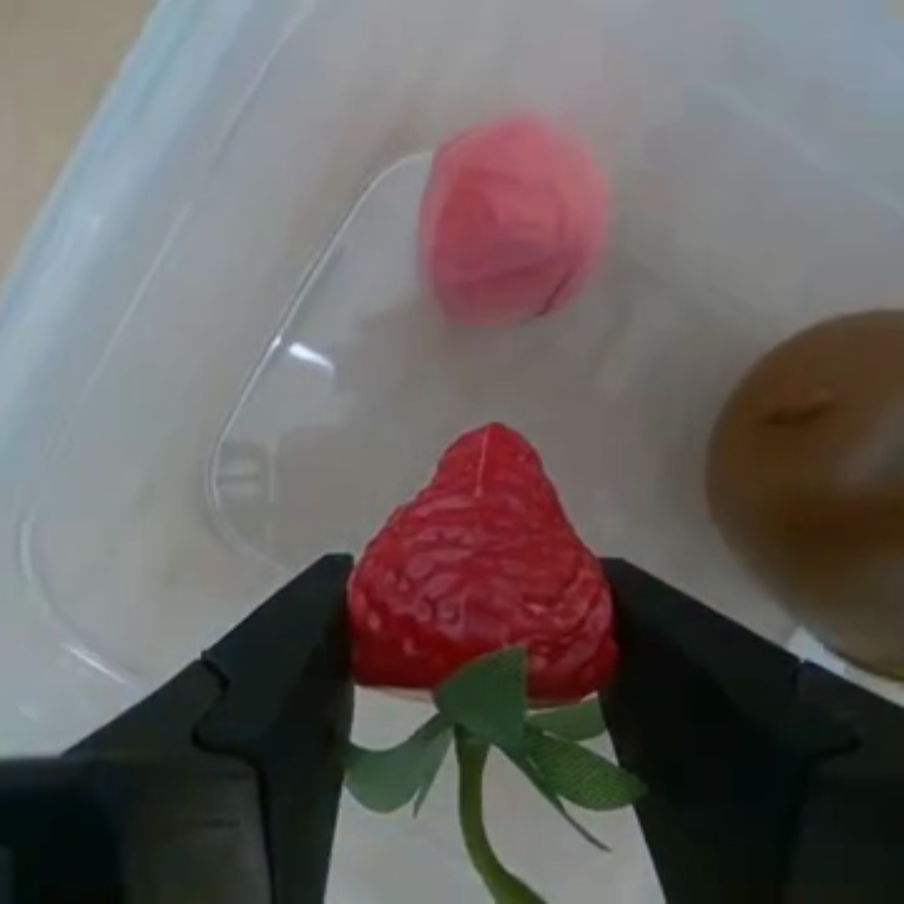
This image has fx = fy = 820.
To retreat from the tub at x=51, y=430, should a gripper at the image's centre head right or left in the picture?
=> Right.
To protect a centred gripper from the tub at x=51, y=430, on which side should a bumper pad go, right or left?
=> Left.
